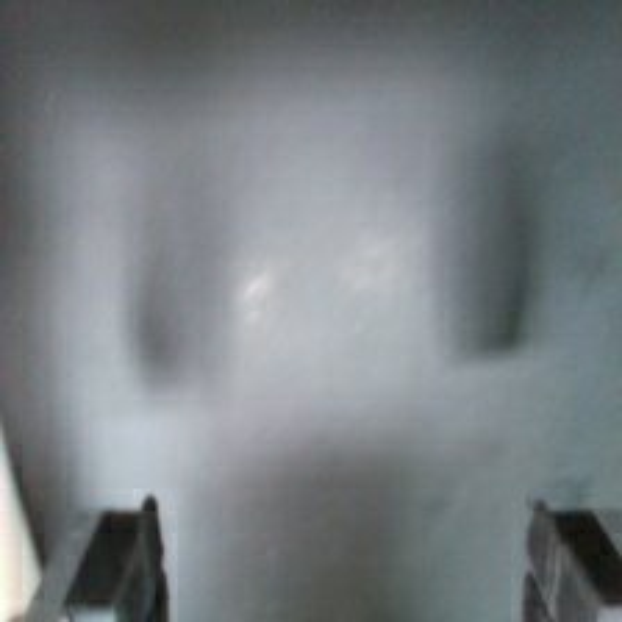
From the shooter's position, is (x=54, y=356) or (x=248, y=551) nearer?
(x=54, y=356)

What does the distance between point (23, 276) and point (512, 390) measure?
9.7 centimetres

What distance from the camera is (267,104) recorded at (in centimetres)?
7.1

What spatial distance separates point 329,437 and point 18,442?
64 mm

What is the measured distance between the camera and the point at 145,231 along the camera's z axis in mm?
77

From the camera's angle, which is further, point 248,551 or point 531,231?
point 248,551

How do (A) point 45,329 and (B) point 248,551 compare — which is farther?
(B) point 248,551

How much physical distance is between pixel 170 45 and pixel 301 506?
6.3cm

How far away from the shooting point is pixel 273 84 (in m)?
0.070

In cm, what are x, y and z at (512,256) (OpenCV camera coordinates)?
(3.8, -0.5, 8.4)

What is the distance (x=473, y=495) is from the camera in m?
0.105

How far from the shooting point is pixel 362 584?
11.3cm

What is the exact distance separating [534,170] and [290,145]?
44 mm

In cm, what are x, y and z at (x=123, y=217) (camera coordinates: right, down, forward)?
(-3.3, -0.9, 7.6)

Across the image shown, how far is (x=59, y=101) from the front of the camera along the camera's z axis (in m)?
0.068

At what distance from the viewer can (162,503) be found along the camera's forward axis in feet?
0.323

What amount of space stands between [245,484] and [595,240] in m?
0.077

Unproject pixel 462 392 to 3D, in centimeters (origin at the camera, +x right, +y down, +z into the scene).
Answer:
(3.2, 1.1, 9.5)

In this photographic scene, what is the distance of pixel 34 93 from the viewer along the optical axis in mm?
68

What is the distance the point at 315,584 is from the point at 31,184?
0.079 m

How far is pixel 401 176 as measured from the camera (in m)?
0.077
